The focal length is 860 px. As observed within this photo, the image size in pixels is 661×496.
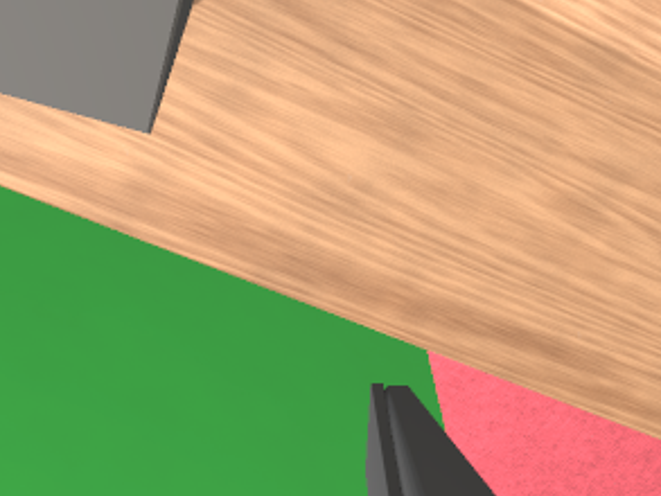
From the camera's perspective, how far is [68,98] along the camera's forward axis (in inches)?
7.03

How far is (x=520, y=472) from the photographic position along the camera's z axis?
1340 mm

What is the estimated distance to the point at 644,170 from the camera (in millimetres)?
307

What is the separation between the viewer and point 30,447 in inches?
21.53

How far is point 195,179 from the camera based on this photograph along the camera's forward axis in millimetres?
300

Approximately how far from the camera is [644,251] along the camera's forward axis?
1.066 ft

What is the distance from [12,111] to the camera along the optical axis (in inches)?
11.17

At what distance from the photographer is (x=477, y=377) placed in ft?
4.059
